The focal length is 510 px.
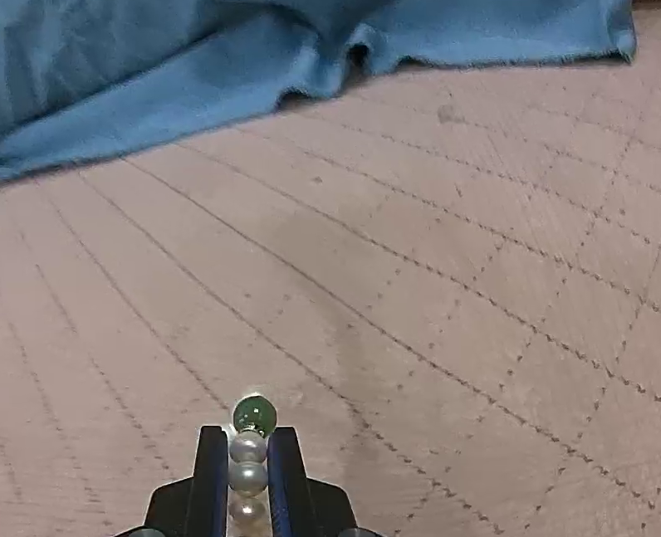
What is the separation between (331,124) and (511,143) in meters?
0.121

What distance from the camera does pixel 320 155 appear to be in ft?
1.004

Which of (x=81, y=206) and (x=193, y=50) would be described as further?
(x=193, y=50)

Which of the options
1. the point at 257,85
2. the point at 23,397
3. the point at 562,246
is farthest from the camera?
the point at 257,85

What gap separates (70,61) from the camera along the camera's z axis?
39.7cm

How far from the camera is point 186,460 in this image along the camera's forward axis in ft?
0.601

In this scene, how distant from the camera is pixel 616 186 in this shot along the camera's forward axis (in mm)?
222

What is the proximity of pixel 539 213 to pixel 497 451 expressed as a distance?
117mm

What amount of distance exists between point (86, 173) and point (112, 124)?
0.179 feet

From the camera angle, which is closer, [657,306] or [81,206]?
[657,306]

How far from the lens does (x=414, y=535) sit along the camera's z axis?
5.63 inches

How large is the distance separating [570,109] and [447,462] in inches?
8.82

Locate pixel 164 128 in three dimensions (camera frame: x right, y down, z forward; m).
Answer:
(-0.134, -0.118, 0.394)

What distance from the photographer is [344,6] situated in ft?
1.261

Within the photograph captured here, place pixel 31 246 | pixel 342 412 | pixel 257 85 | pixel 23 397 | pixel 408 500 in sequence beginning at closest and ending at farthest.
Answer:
pixel 408 500 → pixel 342 412 → pixel 23 397 → pixel 31 246 → pixel 257 85

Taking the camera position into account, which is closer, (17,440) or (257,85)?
(17,440)

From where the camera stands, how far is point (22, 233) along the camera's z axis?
1.162ft

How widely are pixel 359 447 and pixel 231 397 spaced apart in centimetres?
5.9

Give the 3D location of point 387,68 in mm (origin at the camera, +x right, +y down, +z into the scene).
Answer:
(47, -151, 365)

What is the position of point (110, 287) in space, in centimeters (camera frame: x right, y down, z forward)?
(-12.4, 1.0, 27.0)

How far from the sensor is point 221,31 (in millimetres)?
396

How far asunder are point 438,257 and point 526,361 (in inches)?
2.56

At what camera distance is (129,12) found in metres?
0.371
